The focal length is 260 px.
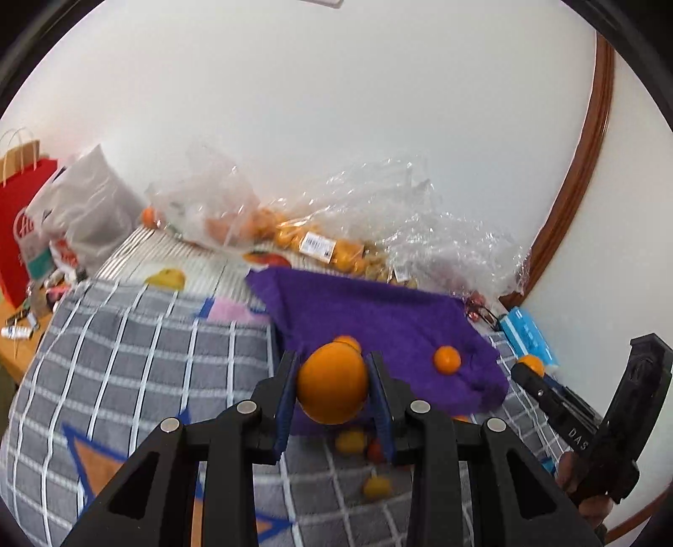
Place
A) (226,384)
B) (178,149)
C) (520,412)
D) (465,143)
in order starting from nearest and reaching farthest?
(226,384)
(520,412)
(178,149)
(465,143)

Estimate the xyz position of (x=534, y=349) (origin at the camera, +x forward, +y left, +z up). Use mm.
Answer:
(387, -399, -113)

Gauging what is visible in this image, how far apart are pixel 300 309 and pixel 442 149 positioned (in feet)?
1.410

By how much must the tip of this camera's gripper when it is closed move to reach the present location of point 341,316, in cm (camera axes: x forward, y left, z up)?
(21.9, -1.3, 0.2)

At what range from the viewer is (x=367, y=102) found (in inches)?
14.72

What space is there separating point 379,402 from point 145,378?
0.705ft

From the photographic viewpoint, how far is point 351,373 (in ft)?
0.344

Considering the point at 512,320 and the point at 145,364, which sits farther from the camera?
the point at 512,320

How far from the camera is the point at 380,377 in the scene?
0.308ft

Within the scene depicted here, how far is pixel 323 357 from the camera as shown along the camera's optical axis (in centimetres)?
10.8

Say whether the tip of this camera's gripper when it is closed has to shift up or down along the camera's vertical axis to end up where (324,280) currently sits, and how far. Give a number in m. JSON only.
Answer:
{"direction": "up", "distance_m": 0.051}

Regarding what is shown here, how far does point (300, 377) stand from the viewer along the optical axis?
0.350 ft

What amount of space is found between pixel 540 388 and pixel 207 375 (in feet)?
0.974

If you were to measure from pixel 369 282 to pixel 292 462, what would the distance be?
0.272 m

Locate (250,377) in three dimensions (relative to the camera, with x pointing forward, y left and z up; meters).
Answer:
(0.229, 0.079, -0.081)

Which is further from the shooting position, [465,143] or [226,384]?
[465,143]

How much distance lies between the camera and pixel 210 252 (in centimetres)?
35.8

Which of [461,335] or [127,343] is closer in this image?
[127,343]

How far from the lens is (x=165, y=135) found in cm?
34.7

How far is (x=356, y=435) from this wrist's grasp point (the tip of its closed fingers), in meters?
0.115

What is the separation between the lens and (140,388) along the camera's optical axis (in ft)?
0.567

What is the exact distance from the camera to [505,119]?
391 mm

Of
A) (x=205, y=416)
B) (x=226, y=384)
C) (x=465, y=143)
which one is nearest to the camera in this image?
(x=205, y=416)

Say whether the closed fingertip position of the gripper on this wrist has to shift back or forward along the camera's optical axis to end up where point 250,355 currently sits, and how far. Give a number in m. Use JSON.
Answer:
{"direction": "forward", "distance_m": 0.119}

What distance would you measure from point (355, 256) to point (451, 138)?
1.084 feet

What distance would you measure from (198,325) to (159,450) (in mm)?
226

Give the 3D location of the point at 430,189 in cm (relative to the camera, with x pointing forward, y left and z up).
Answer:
(49.2, -20.9, 21.8)
